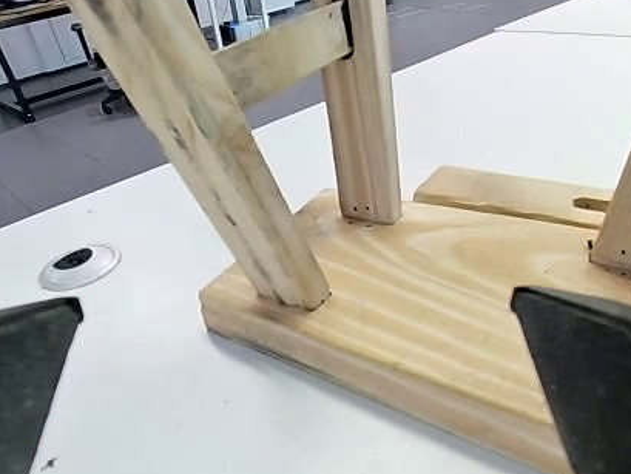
Q1. In this image, is the spot at pixel column 310, row 343 over 0.29 m away from the camera?
A1. Nope

Q2. Does the spot at pixel column 48, row 220 appear deeper in the image than the spot at pixel column 170, row 320?
A2. Yep

Q3. Is the spot at pixel column 33, row 244 in excess of 0.9 m from the lens?
A3. Nope

Q4. Tell me which of the spot at pixel column 472, row 270 and the spot at pixel column 219, row 108 is more distant from the lens.
A4. spot at pixel column 472, row 270

Q5. What's the distance to the spot at pixel column 128, row 443 from the camera position (metres)?
A5. 0.201

Q6. Based on this photo, what's the distance between the spot at pixel column 472, row 270 and the spot at pixel column 48, row 220 (metres)?
A6. 0.361

Q7. Estimate the true distance between the spot at pixel column 310, row 343 and the spot at pixel column 128, row 443. Report lengths in metres.
A7. 0.098

